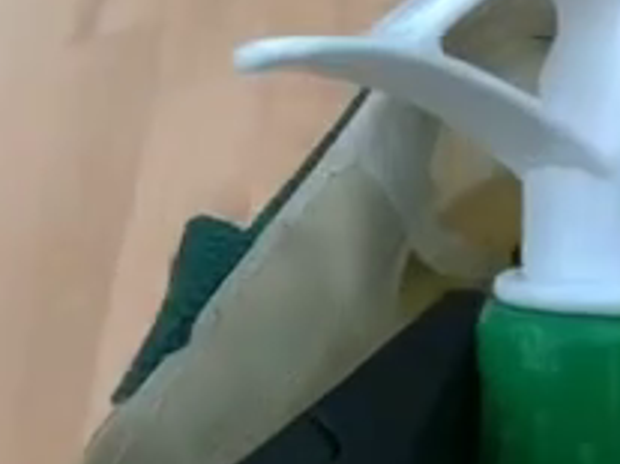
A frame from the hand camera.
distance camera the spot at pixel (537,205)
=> 8.6cm
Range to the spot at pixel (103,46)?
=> 38.9cm
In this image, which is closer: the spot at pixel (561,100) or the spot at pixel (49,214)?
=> the spot at pixel (561,100)
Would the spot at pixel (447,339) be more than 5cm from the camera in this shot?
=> yes
